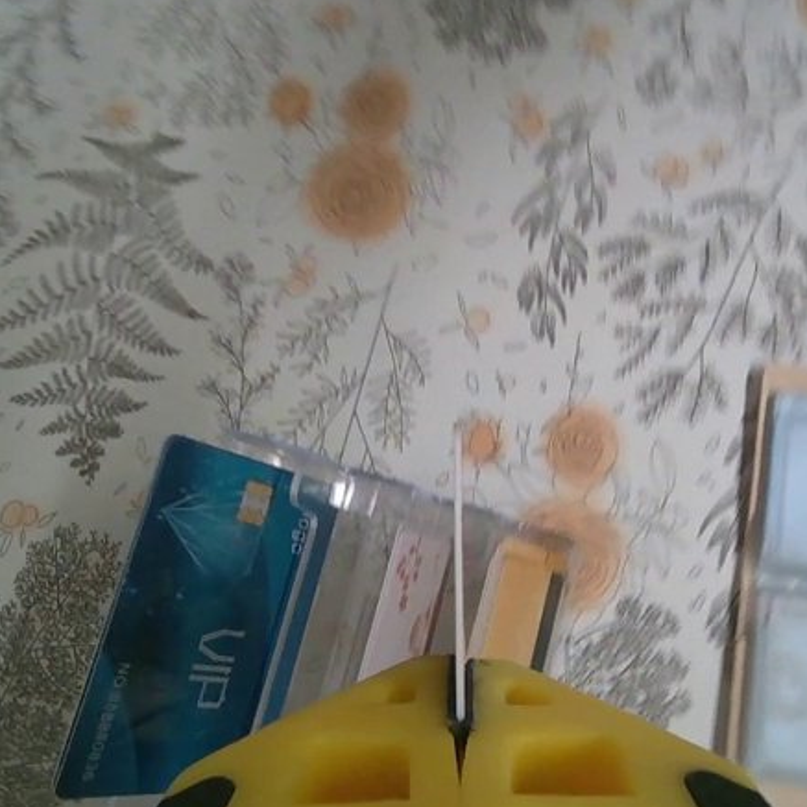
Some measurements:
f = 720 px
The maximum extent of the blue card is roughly 85 millimeters.
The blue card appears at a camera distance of 182 millimeters.
